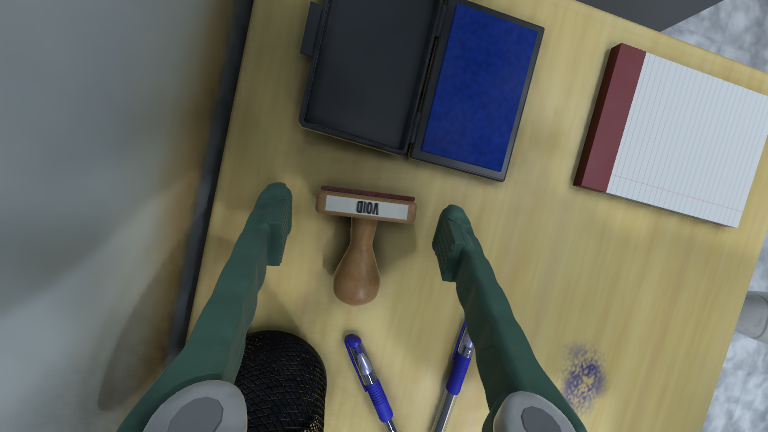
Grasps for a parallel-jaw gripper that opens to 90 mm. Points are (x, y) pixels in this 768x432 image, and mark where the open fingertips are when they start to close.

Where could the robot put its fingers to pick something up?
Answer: [[361, 231], [367, 174]]

